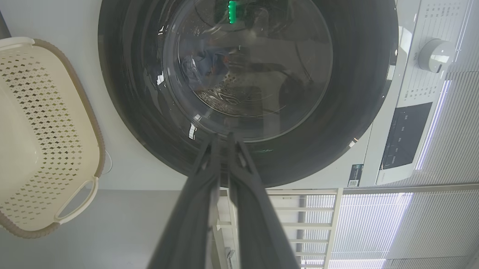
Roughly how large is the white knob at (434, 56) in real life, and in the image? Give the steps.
Physical size ≈ 6.0 cm
Opposite edges: (430, 71), (440, 39)
Apparent size = √((440 − 430)² + (71 − 39)²) = 34 px
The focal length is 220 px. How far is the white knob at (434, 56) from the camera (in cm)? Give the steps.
Distance = focal length × physical size / apparent size = 220 × 6.0 / 34 = 38.8 cm
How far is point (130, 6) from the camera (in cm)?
37.5
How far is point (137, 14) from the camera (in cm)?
37.9
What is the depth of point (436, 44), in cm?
40.2
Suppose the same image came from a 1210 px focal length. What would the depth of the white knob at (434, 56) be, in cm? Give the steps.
Distance = focal length × physical size / apparent size = 1210 × 6.0 / 34 = 213.5 cm
